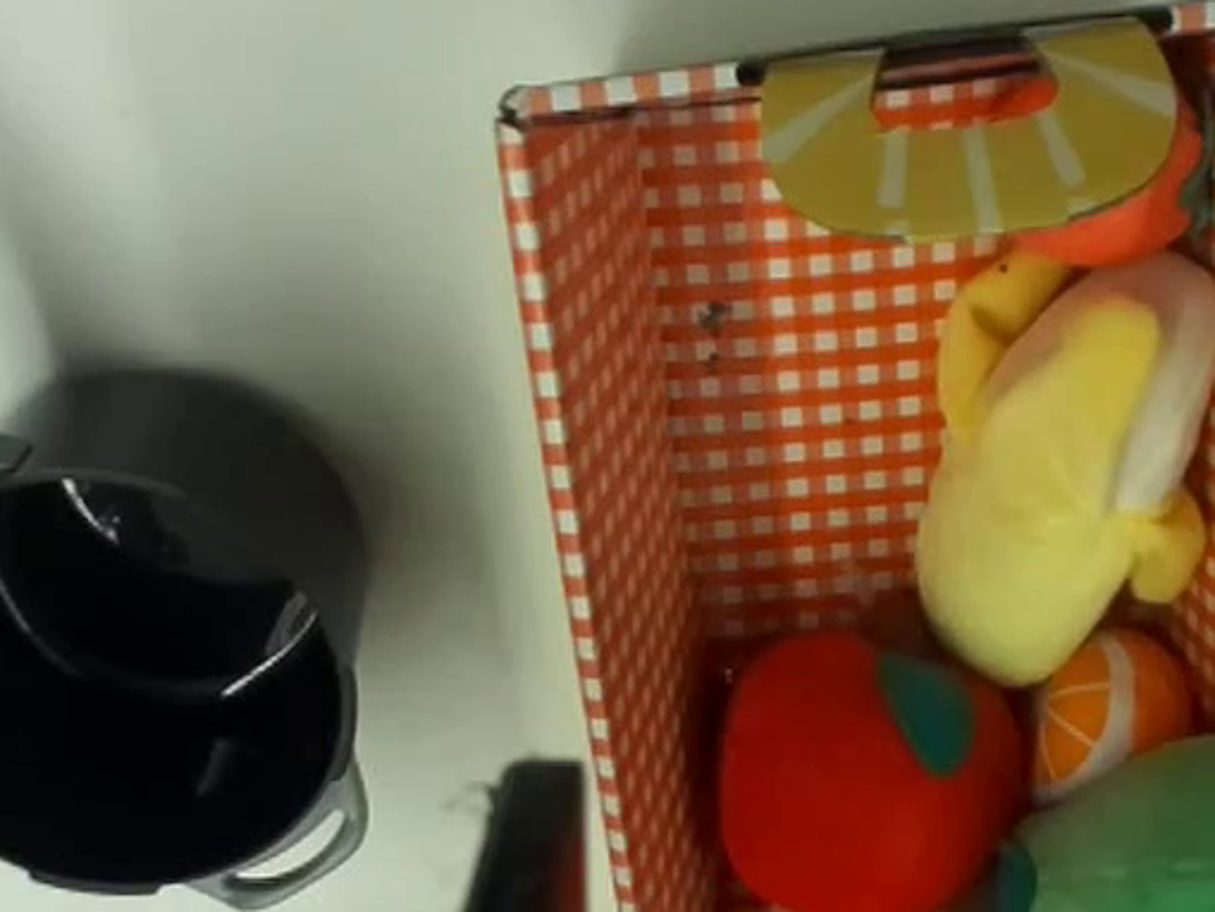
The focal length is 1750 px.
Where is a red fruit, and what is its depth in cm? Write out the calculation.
Position in the image: (870, 784)
Endpoints: (718, 766), (1027, 797)
Size in pixels = sqrt((1027 - 718)**2 + (797 - 766)**2) = 311 px
Actual size ~ 8.2 cm
Depth = focal length * actual size / size in pixels = 1750 * 8.2 / 311 = 46.1 cm
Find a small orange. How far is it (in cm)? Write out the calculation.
Position in the image: (1108, 707)
Endpoints: (1035, 733), (1179, 665)
Size in pixels = sqrt((1179 - 1035)**2 + (733 - 665)**2) = 159 px
Actual size ~ 4.3 cm
Depth = focal length * actual size / size in pixels = 1750 * 4.3 / 159 = 47.3 cm
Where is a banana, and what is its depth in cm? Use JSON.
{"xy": [1051, 483], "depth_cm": 41.5}
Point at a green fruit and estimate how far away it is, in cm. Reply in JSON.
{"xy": [1170, 877], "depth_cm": 41.8}
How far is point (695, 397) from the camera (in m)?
0.47
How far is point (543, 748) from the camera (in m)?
0.53
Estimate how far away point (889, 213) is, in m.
0.33
